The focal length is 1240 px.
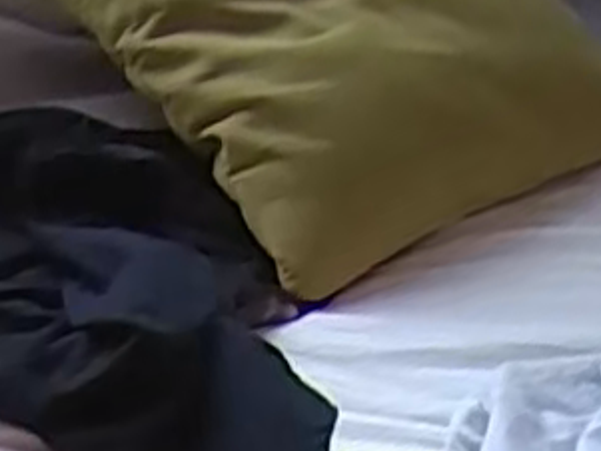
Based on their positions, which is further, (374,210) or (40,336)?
(374,210)

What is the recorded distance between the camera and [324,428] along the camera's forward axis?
0.587 m

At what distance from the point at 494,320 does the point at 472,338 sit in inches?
1.12

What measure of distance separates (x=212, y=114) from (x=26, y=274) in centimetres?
17.1

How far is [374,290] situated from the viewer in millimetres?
833

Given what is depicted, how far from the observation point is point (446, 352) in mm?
756

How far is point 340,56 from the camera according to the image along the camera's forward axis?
0.856 metres

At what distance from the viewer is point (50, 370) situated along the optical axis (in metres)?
0.657

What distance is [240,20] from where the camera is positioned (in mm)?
898

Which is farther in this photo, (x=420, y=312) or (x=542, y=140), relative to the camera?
(x=542, y=140)

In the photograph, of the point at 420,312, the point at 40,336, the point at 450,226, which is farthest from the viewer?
the point at 450,226

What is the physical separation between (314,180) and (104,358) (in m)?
0.228

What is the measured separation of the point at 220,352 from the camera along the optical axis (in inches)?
24.31

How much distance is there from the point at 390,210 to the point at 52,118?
0.252 m

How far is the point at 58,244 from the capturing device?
772mm

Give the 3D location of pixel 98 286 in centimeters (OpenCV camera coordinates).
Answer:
(-11.5, 3.5, 70.9)

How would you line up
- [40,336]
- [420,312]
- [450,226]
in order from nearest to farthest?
1. [40,336]
2. [420,312]
3. [450,226]

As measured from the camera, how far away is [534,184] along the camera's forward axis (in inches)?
37.23

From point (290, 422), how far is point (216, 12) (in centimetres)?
40.4

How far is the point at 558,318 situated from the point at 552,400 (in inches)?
6.14

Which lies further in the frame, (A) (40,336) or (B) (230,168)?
(B) (230,168)

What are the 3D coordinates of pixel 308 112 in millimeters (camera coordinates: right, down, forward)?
(5, -75, 829)

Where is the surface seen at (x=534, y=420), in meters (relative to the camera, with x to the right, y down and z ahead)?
(0.114, 0.095, 0.607)
